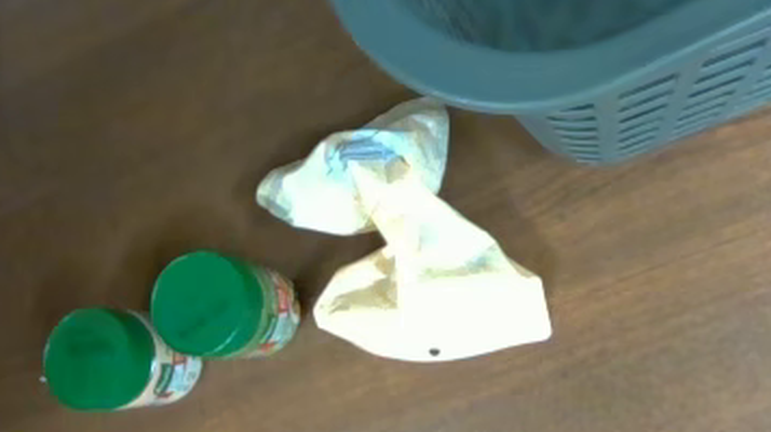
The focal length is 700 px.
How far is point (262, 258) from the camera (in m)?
0.522
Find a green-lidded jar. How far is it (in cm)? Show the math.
Location: (115, 370)
Edges: (123, 312), (123, 407)
Size in the image = 407 - 312 = 95 px
True size ~ 6.1 cm
Distance = focal length * true size / size in the image = 700 * 6.1 / 95 = 44.9 cm
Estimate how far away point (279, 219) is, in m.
0.527
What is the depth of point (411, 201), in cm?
44.4
